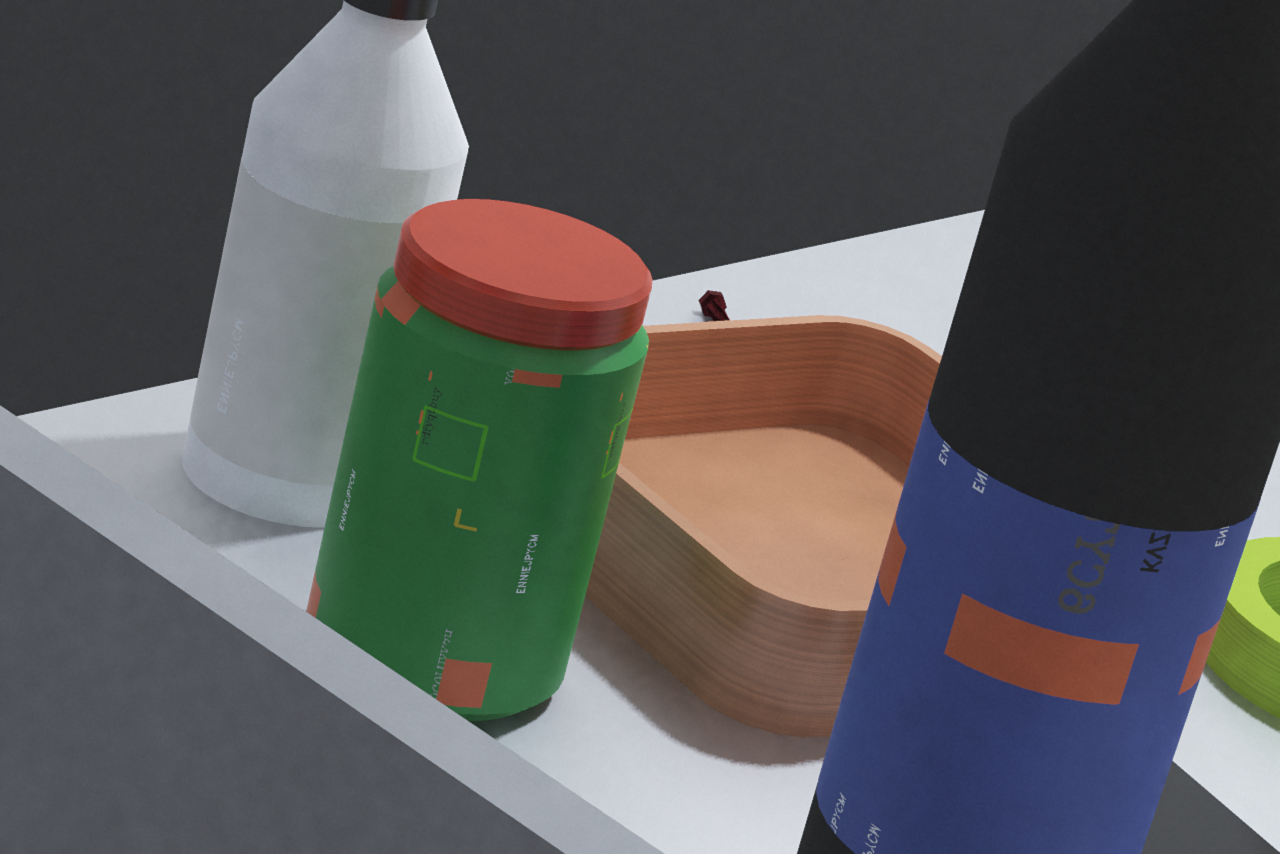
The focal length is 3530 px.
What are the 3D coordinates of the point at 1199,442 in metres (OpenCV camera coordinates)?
(0.136, 0.004, 0.859)

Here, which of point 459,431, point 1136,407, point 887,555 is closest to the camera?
point 1136,407

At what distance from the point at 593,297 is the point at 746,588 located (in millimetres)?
120

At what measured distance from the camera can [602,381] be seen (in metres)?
0.98

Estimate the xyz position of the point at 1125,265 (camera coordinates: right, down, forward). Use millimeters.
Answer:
(115, -38, 840)

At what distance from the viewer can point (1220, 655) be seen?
45.84 inches

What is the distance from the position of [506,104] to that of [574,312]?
8.723ft

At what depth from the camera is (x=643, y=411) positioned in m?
1.22

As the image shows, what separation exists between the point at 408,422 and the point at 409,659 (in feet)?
0.23

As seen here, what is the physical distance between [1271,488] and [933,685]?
0.46 metres

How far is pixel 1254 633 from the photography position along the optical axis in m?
1.15

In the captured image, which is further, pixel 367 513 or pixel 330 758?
pixel 367 513

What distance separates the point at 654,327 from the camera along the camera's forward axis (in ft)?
3.96

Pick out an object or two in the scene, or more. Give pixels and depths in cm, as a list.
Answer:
- bolt (714, 305): 134.0 cm

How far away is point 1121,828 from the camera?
91.3 cm

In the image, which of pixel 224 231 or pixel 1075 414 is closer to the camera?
pixel 1075 414

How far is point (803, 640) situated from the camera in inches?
41.15

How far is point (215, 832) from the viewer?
80.0 cm
